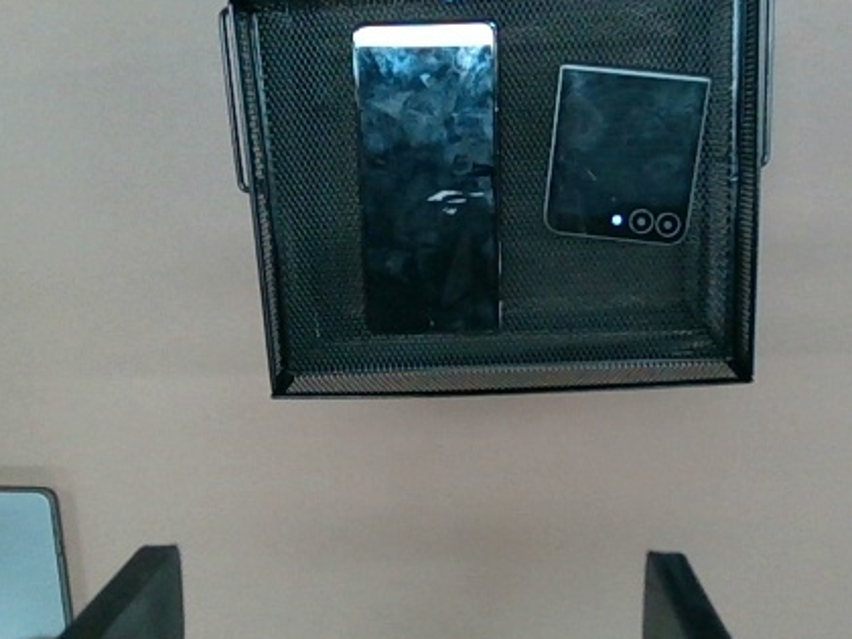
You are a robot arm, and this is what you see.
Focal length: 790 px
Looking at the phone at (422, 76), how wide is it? 6.7 cm
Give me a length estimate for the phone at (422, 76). 15.3 cm
